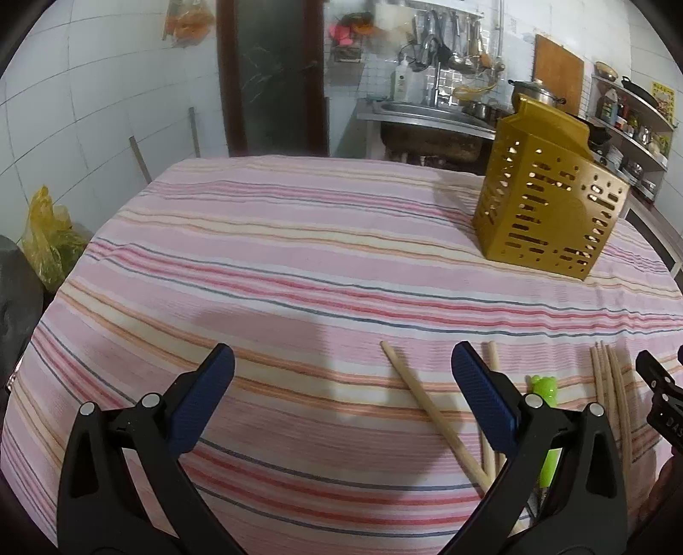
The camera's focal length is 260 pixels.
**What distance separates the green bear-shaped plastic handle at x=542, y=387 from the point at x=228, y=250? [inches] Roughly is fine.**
roughly 11 in

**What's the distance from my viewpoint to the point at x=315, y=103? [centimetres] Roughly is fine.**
Roughly 126 cm.

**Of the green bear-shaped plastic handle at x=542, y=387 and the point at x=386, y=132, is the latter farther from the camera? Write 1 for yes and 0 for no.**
1

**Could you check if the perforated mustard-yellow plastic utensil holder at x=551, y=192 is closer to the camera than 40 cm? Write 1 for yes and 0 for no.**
1

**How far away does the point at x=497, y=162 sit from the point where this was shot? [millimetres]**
About 210 mm from the camera.

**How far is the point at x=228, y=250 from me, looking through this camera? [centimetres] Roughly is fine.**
I'd estimate 23 cm.

